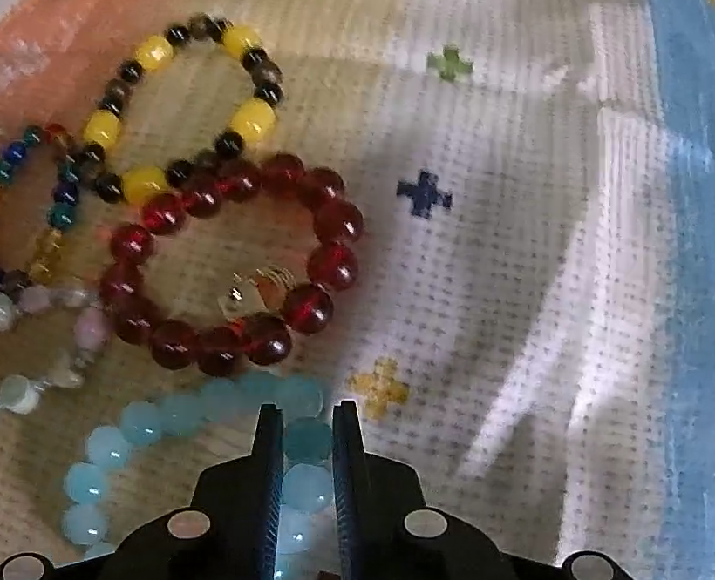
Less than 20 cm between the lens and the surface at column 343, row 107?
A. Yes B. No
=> A. Yes
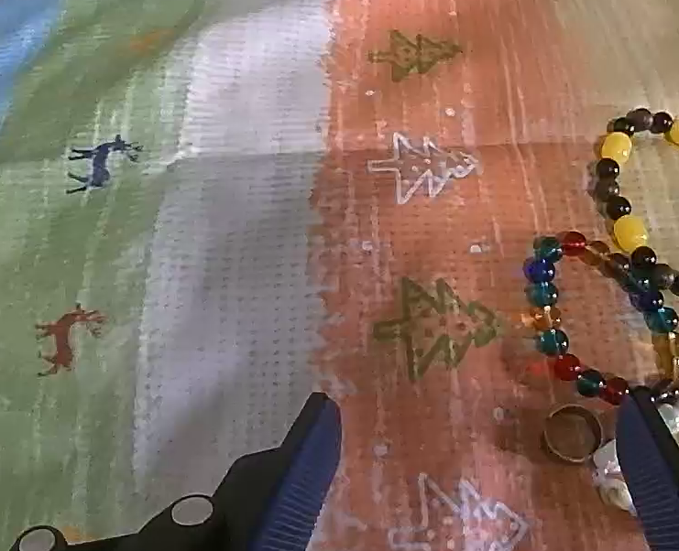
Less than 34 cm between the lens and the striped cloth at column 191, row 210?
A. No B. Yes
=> B. Yes
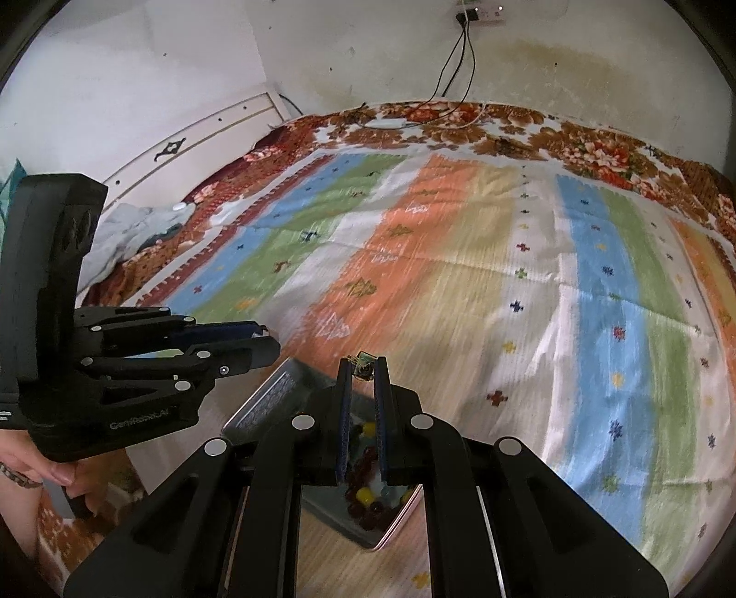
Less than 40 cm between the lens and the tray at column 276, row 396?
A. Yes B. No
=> A. Yes
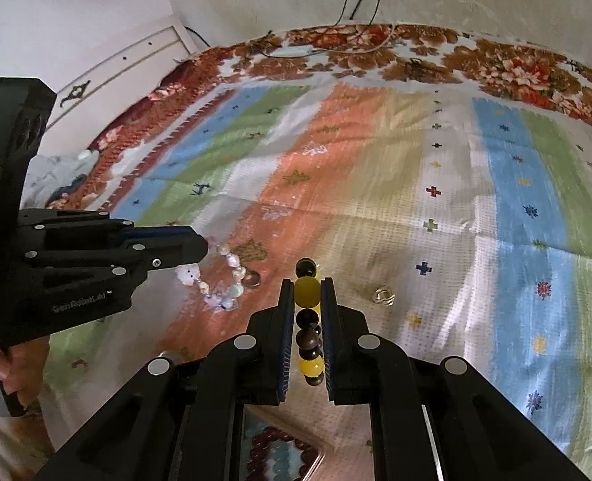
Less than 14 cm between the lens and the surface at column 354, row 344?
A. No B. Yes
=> B. Yes
